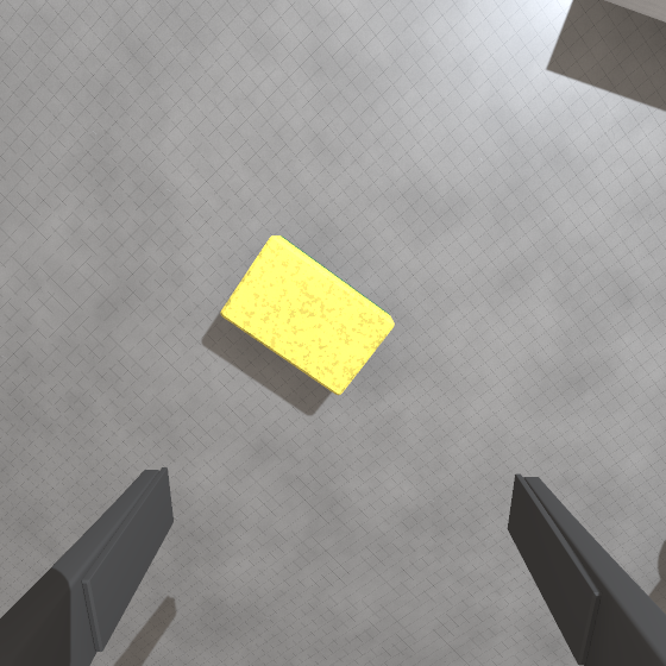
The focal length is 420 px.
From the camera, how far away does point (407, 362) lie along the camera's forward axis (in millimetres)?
290

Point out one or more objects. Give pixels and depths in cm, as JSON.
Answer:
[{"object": "sponge", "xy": [307, 314], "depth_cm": 25.6}]

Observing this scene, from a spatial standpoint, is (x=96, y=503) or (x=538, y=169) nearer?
(x=538, y=169)

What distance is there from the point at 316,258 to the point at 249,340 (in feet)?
0.240

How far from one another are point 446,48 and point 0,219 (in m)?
0.299

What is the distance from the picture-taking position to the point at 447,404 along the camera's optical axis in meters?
0.297

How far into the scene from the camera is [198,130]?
10.19 inches

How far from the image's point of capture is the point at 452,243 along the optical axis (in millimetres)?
271

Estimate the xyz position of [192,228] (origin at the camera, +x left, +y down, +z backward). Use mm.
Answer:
(91, -68, -273)

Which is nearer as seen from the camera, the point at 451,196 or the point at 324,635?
the point at 451,196

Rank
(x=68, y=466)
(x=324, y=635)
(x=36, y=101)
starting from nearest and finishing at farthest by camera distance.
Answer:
(x=36, y=101) → (x=68, y=466) → (x=324, y=635)

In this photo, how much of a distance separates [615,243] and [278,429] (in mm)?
257

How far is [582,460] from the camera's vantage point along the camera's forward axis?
0.304 meters

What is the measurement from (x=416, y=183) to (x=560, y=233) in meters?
0.098

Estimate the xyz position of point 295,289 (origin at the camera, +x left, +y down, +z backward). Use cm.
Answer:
(2.3, -2.6, -25.2)

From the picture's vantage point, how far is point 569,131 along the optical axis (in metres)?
0.254

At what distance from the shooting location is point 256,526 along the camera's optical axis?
324 millimetres

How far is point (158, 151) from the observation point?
0.262 metres
